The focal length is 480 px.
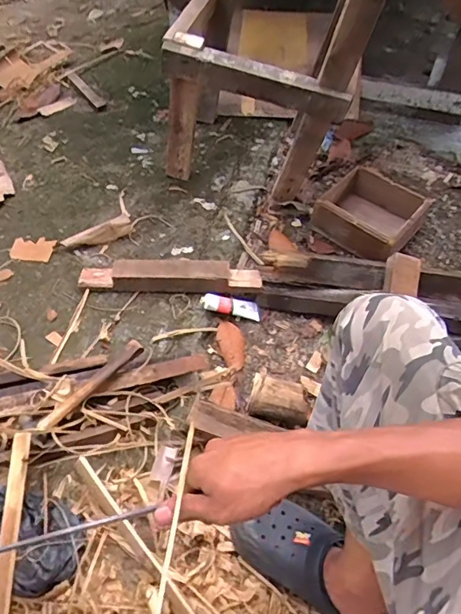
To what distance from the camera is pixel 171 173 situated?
50.39 inches

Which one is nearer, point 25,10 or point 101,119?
point 101,119

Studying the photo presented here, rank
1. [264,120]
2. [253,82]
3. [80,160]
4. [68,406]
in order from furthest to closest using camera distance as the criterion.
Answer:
[264,120] → [80,160] → [253,82] → [68,406]

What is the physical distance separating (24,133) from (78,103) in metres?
0.203

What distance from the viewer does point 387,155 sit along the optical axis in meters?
1.538

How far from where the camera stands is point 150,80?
1.534 meters

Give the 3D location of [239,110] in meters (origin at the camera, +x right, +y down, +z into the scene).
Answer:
(0.029, -0.603, 1.461)

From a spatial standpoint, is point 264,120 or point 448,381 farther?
point 264,120

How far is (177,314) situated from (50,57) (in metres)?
1.110

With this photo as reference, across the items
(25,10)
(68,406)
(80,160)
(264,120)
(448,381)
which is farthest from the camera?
(25,10)

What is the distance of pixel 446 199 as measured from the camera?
57.30 inches

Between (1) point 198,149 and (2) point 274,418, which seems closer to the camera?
(2) point 274,418

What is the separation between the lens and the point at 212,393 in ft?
3.092

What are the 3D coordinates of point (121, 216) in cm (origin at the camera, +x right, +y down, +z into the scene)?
(-26.7, -22.2, 116.8)

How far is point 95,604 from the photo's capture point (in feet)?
2.255

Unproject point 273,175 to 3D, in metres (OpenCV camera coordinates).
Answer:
(0.124, -0.381, 1.377)

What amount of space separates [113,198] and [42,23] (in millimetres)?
997

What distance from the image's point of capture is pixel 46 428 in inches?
31.50

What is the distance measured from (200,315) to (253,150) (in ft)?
1.992

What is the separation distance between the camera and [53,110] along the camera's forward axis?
1.439 meters

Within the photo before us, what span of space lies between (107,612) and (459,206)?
4.539 ft

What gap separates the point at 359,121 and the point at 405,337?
50.12 inches

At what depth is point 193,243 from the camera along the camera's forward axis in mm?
1171
